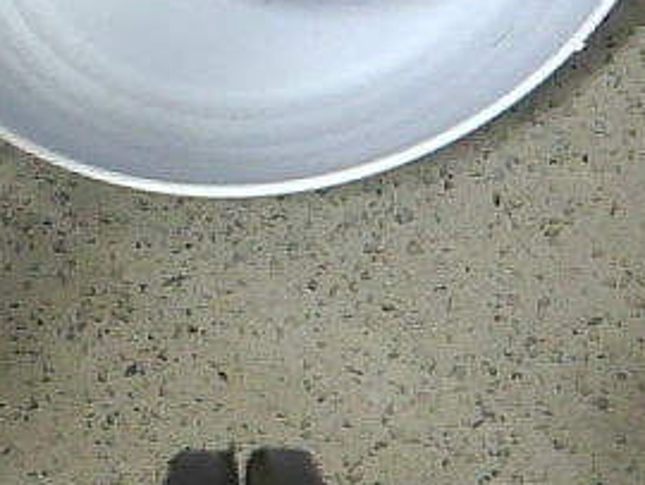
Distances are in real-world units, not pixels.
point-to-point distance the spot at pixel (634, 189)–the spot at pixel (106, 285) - 13.1cm
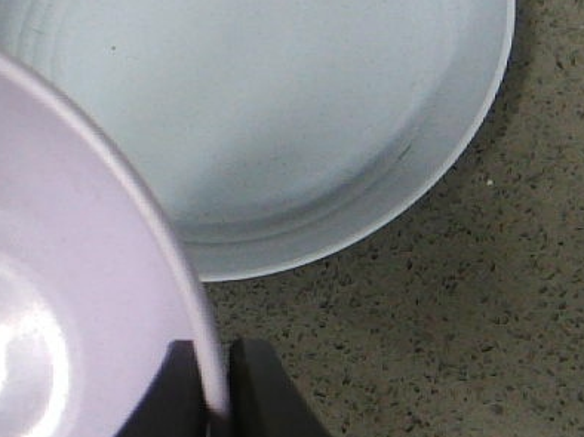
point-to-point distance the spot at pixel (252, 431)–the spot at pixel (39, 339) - 7.7cm
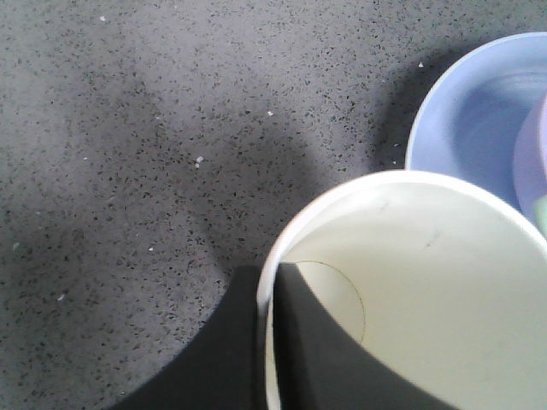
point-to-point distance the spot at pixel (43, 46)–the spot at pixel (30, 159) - 7.7cm
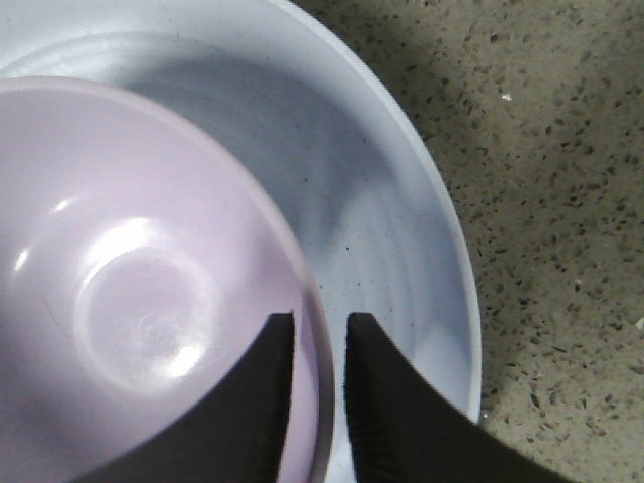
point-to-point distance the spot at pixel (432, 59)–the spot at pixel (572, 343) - 9.2cm
